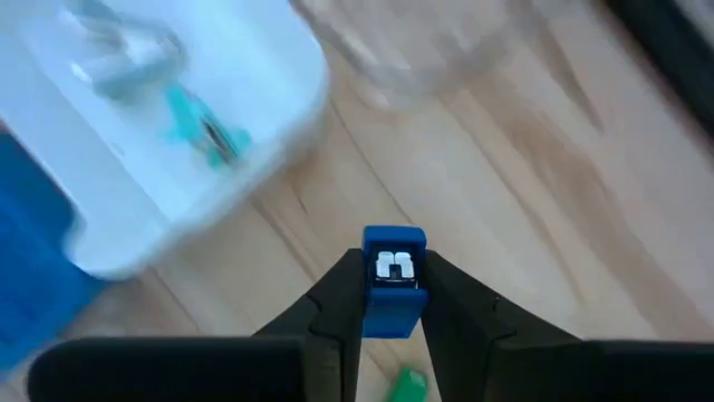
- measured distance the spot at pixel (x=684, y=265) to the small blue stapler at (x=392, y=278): 22.8cm
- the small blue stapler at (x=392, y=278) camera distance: 9.3cm
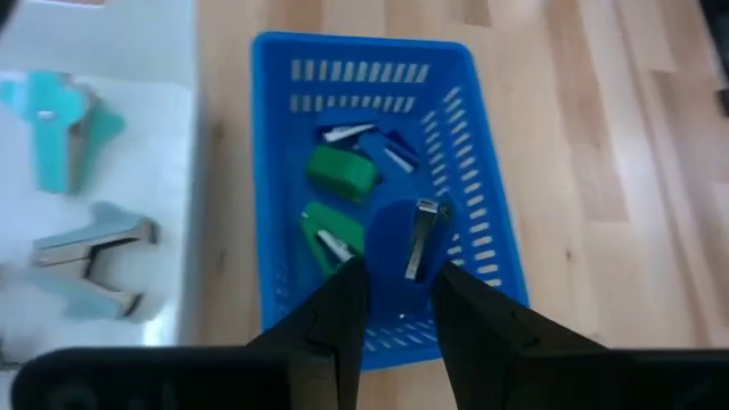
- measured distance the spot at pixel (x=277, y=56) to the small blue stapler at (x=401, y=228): 12.5cm
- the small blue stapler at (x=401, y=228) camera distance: 9.6cm
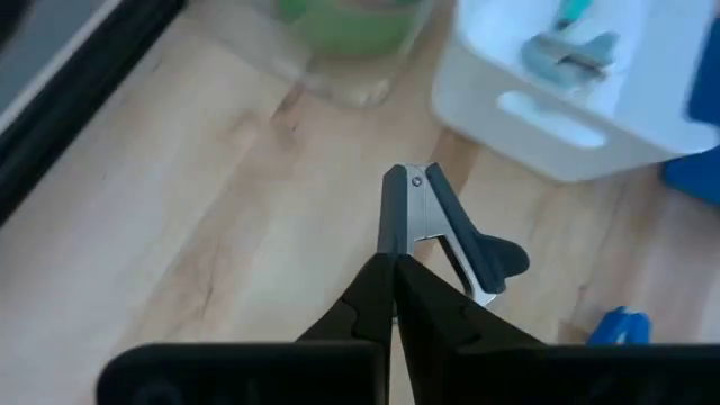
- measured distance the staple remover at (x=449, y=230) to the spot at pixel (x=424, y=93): 14.6cm
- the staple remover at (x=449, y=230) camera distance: 13.0cm
